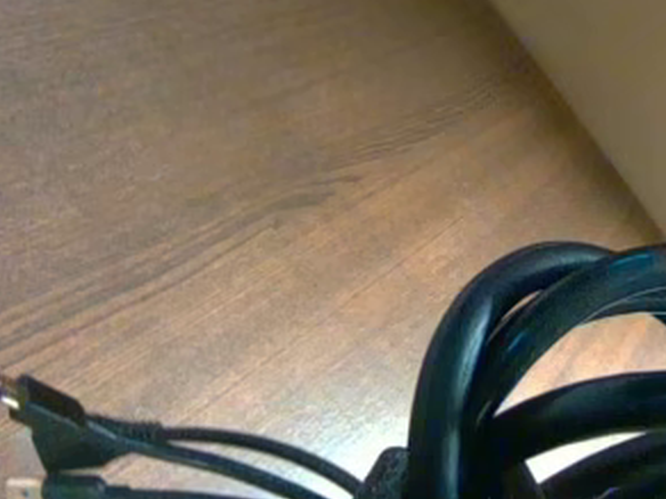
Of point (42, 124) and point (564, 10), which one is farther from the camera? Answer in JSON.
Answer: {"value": "point (564, 10)"}
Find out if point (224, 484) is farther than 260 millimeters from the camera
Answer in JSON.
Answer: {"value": true}
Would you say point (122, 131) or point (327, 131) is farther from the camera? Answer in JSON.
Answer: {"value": "point (327, 131)"}
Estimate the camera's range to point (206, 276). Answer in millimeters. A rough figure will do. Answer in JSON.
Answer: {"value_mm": 498}
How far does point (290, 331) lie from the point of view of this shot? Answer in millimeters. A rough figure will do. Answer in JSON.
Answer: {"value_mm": 512}
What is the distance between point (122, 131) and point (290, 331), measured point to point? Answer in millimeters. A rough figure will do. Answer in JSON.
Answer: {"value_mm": 172}
